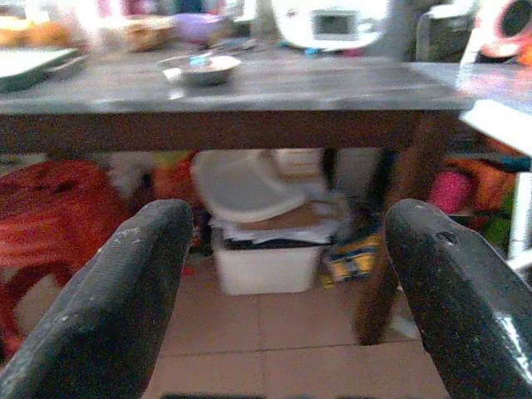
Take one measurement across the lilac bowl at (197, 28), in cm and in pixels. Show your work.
Physical span ≈ 13.0 cm
Edges: (176, 28), (225, 28)
Apparent span = 225 - 176 = 49 px
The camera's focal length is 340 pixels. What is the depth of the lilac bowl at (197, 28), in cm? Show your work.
Distance from the camera = focal length × physical span / apparent span = 340 × 13.0 / 49 = 90.2 cm
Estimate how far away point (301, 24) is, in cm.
81.3
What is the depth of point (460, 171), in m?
0.982
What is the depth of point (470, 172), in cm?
98.8
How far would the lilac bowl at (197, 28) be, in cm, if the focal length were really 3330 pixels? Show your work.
Distance from the camera = focal length × physical span / apparent span = 3330 × 13.0 / 49 = 883.5 cm
